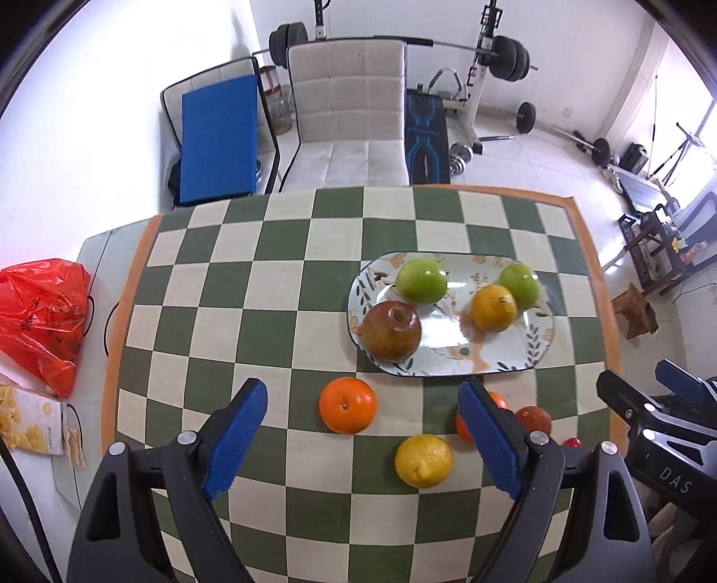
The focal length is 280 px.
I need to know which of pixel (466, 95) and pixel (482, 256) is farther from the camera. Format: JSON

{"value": "pixel (466, 95)"}

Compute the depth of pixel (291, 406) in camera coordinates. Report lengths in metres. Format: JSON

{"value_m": 0.308}

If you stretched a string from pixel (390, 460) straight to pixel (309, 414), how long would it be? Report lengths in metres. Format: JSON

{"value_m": 0.110}

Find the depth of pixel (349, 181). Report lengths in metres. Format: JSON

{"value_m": 0.828}

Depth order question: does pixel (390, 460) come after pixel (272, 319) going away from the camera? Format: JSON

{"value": false}

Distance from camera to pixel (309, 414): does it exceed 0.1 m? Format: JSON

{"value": true}

